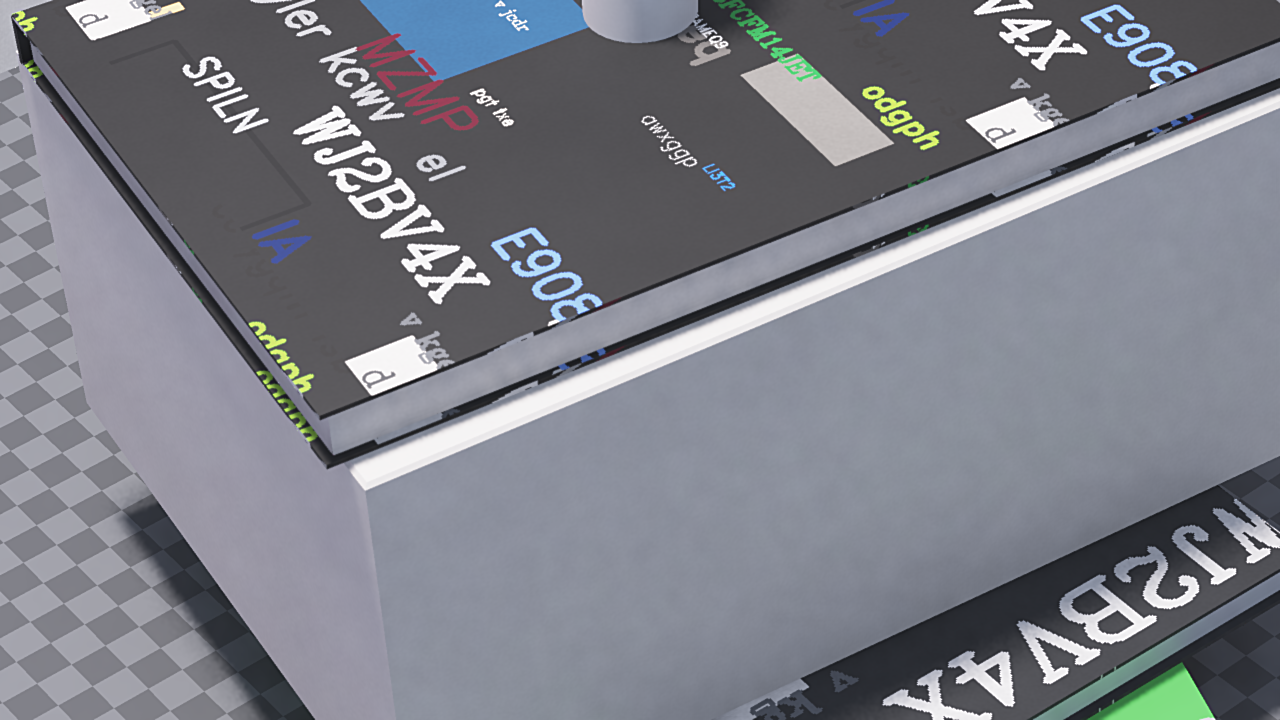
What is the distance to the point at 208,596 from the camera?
0.713 meters

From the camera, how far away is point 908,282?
1.951 ft

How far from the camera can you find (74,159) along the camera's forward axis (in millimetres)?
644

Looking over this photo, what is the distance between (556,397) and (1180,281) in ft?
0.436

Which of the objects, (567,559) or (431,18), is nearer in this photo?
(567,559)

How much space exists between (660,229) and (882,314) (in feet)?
0.142

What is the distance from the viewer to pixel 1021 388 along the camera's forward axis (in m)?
0.627

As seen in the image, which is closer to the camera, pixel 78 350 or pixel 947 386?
pixel 947 386

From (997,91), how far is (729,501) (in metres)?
0.087

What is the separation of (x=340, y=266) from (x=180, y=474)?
0.324 ft

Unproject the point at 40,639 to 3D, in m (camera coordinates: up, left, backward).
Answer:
(-0.057, 0.123, -0.706)

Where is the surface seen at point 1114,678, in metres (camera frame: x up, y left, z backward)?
(-0.060, -0.089, -0.646)

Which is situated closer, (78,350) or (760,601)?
(760,601)

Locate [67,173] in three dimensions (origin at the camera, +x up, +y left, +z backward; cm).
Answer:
(3.5, 10.9, -65.3)

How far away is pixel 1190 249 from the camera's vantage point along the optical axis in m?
0.630

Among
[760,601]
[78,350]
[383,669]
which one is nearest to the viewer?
[383,669]

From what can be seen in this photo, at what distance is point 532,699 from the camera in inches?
23.80

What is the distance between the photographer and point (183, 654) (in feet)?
2.298

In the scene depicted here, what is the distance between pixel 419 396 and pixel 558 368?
0.026 meters

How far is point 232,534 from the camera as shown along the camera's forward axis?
0.643m

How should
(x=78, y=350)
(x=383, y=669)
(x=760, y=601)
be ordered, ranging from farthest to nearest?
(x=78, y=350), (x=760, y=601), (x=383, y=669)

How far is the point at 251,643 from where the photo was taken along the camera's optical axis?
702 millimetres

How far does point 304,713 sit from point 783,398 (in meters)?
0.145
